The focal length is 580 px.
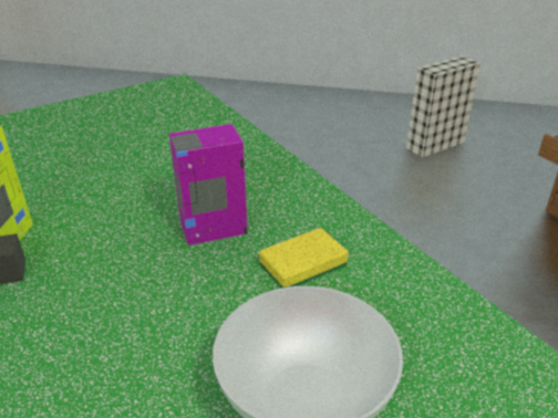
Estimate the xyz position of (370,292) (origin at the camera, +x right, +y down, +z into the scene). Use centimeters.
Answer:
(12.0, 11.0, 75.9)

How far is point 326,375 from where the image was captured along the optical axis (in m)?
0.641

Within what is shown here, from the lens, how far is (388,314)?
72.5 centimetres

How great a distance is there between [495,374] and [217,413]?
0.312 m

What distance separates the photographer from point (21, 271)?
0.780 metres

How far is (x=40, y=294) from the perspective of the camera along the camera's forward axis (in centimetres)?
75.9

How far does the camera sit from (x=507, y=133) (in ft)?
8.813

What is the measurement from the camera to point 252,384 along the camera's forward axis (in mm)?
623

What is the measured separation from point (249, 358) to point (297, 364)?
0.056 m

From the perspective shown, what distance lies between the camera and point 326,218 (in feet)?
2.948

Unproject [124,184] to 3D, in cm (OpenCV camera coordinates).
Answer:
(-26.1, -4.2, 98.5)

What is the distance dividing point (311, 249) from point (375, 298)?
0.110 m

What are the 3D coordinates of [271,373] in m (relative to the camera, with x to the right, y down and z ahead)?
(-0.008, 0.184, 0.642)

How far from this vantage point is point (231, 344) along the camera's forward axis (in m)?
0.625

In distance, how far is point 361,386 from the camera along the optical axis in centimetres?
61.8

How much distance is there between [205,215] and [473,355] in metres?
0.398
